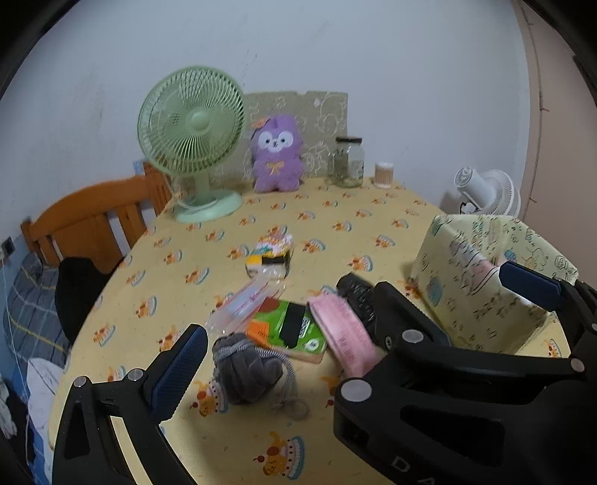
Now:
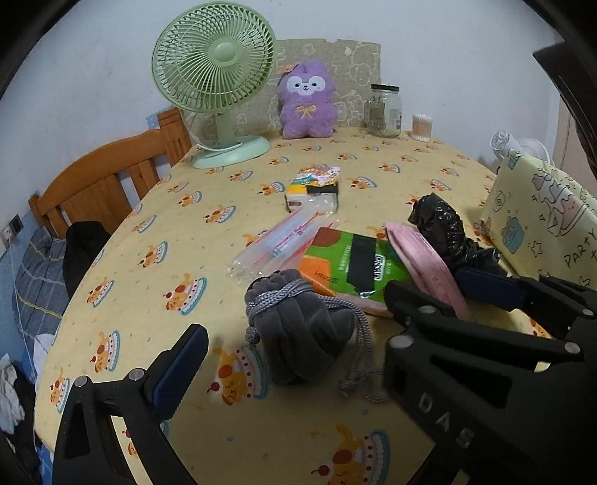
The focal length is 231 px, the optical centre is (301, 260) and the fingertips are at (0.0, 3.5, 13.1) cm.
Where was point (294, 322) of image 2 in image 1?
[240, 367]
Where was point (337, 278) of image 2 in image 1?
[273, 335]
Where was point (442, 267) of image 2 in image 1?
[351, 329]
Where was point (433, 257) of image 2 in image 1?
[345, 322]
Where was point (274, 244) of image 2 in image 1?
[235, 309]
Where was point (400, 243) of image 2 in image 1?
[318, 313]
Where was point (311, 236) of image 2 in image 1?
[259, 303]
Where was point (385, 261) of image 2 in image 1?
[310, 323]
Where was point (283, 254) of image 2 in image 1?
[240, 317]
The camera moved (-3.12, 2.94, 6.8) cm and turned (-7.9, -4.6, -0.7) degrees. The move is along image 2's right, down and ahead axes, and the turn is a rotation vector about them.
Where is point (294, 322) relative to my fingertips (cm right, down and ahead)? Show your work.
In image 1: (240, 367)
Lens distortion: too large to triangulate
Estimated depth ~ 10.5 cm
Right of the camera = (x - centre x) * depth / focal length = (294 - 301) * 10.5 / 231 = -0.3 cm
Down from the camera = (y - centre y) * depth / focal length = (322 - 260) * 10.5 / 231 = 2.8 cm
From the fingertips = (right, down, depth) - fingertips = (-0.3, 2.8, 10.5) - (0.0, 3.5, 13.1) = (-0.3, -0.7, -2.6) cm
Between the fingers? maybe
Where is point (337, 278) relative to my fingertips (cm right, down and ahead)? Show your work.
In image 1: (273, 335)
Lens distortion: small
Corrected for the turn = (273, 335) rotated by (7.9, 4.6, 0.7) degrees = (292, 301)
Parallax in x = 292 - 337 = -45 px
Pixels from centre = 292 - 301 = -9 px
Depth = (focal length * move right - pixels from centre * move ahead) / parallax = (231 * (-3.12) - (-9) * 6.8) / (-45) = (-720.72 - (-61.2)) / (-45) = -659.52 / (-45) = 14.7 cm
Right of the camera = (x - centre x) * depth / focal length = (337 - 301) * 14.7 / 231 = 2.3 cm
Down from the camera = (y - centre y) * depth / focal length = (278 - 260) * 14.7 / 231 = 1.1 cm
From the fingertips = (right, down, depth) - fingertips = (2.3, 1.1, 14.7) - (0.0, 3.5, 13.1) = (2.3, -2.4, 1.6) cm
Between the fingers? no
